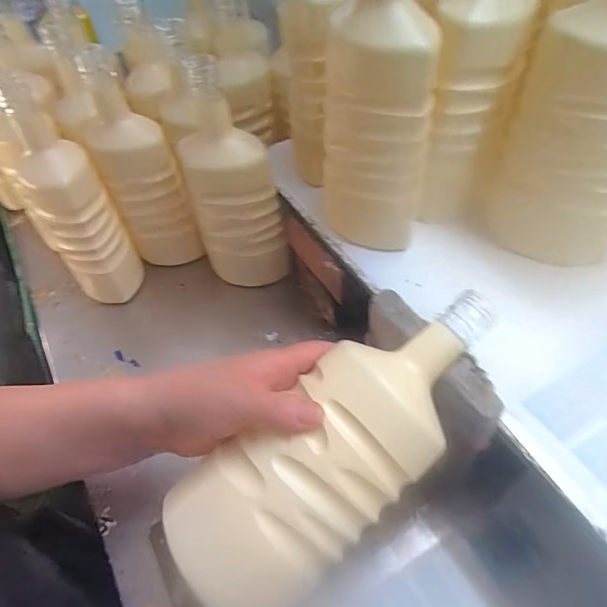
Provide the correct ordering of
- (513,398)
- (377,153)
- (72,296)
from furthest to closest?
(72,296), (377,153), (513,398)

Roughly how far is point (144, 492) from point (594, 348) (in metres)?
0.418

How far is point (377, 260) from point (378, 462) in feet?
0.639

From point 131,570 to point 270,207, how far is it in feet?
1.164

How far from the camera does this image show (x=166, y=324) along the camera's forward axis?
1.830 feet

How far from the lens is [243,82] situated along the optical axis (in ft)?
1.824

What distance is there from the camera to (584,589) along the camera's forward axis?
13.63 inches

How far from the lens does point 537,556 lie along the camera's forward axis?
1.195 feet

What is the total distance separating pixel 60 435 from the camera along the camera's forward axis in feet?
1.080

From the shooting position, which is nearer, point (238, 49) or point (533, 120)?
point (533, 120)

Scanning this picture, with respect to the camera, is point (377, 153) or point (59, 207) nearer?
point (377, 153)

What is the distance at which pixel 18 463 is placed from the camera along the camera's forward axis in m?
0.337

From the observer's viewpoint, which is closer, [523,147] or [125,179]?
[523,147]

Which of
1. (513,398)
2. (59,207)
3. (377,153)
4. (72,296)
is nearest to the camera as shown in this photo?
(513,398)

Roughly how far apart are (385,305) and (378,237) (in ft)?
0.316

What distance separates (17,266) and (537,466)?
0.611 meters

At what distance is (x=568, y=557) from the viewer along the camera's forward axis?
35.7 cm

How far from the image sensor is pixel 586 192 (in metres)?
0.355

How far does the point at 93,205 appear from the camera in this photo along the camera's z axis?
45.5 cm

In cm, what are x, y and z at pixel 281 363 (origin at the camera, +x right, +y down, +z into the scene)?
(-1.6, 4.2, 32.8)

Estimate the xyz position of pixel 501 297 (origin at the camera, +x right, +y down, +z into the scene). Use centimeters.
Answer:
(16.3, -0.5, 38.8)

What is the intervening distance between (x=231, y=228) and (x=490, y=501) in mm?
351

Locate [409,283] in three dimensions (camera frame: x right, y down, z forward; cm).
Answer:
(9.1, -1.7, 40.5)
